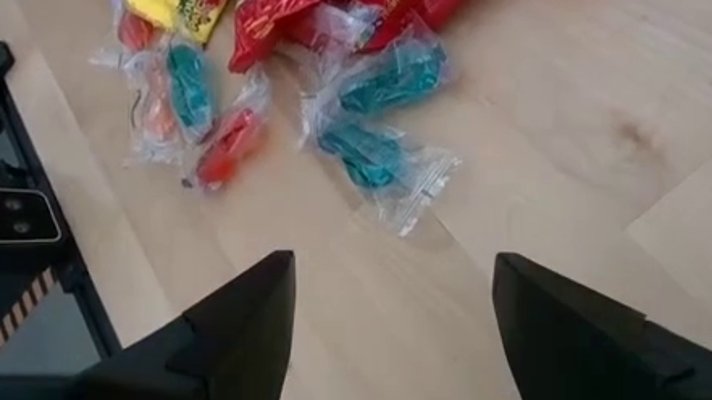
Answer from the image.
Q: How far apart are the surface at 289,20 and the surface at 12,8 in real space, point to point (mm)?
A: 293 mm
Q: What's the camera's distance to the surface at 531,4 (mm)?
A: 205 mm
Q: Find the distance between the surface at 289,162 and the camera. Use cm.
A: 25.1 cm
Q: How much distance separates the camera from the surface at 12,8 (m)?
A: 0.391 m
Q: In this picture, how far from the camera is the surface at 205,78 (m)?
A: 0.281 m
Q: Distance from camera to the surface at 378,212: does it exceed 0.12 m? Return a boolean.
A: True
